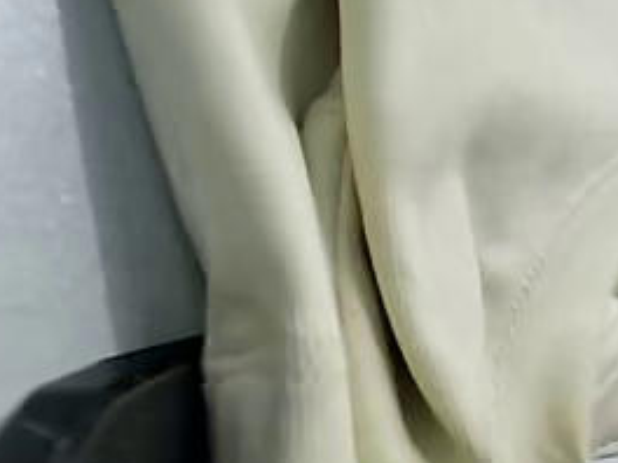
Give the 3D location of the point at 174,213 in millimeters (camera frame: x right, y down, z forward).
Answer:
(-15, -2, 84)

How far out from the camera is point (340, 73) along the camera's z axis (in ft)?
0.303

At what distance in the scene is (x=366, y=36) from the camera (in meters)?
0.088

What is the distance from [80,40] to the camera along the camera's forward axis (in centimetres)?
8.3

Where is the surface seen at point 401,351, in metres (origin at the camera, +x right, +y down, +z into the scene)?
(0.012, 0.015, 0.088)

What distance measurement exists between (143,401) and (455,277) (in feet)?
0.132

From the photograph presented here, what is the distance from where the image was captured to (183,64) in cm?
8.2

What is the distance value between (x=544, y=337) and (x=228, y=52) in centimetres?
6.4

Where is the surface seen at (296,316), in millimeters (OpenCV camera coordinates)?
(-1, 10, 80)

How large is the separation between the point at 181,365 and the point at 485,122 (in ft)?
0.171

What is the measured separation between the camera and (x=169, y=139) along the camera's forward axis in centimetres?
8.5

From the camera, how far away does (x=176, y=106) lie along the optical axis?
0.272 feet

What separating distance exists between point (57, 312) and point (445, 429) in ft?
0.153

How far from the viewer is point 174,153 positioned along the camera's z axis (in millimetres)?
84

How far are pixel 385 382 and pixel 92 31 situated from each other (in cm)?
5.1

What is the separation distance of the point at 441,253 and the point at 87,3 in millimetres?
48

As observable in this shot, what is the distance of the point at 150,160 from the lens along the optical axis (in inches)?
3.31

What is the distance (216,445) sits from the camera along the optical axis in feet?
0.278
